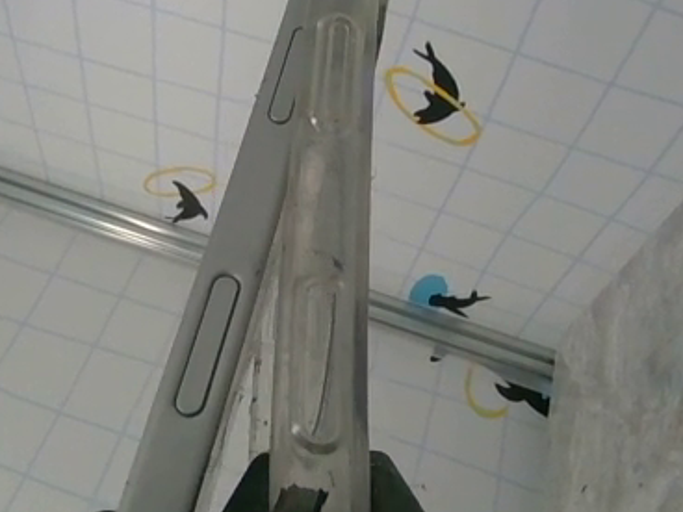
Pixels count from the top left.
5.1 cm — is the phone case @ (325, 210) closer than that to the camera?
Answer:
no
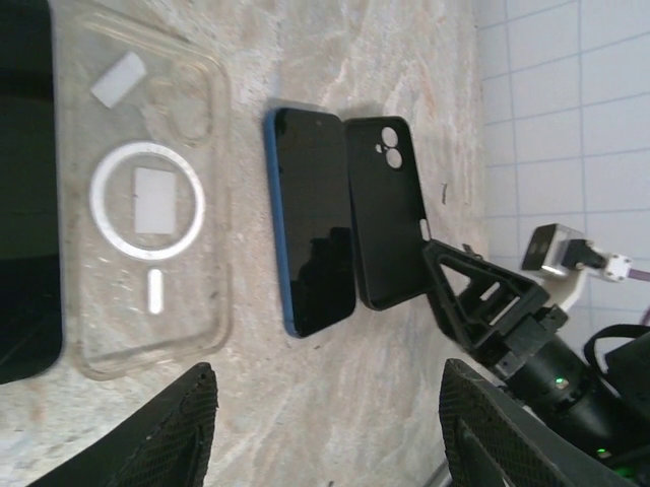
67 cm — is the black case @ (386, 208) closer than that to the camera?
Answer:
yes
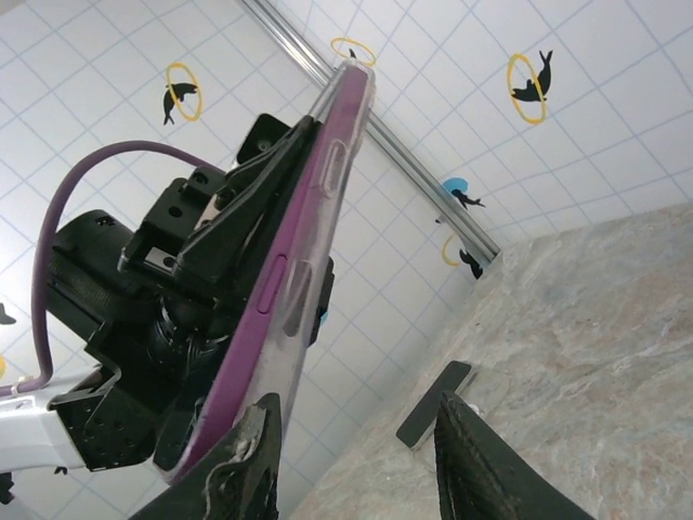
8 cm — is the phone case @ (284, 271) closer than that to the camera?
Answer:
no
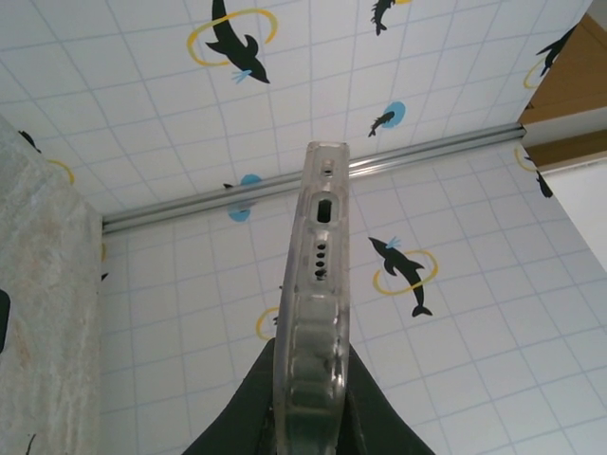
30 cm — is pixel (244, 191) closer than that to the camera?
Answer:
no
